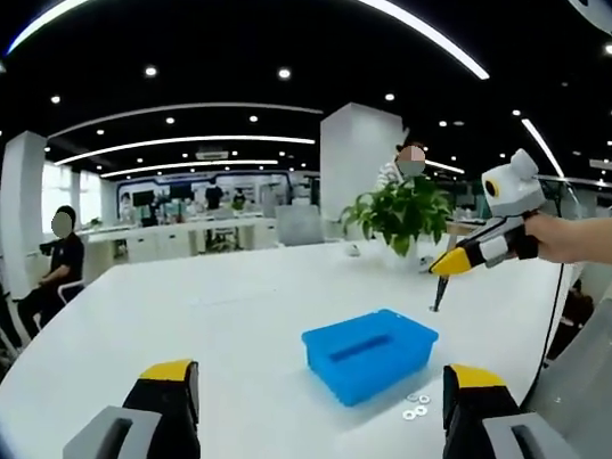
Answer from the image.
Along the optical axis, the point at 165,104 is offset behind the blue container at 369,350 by 2653 mm.
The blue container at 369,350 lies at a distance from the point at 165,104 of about 4196 mm.
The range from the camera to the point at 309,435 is 186 mm.
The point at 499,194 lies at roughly 223 mm from the camera.
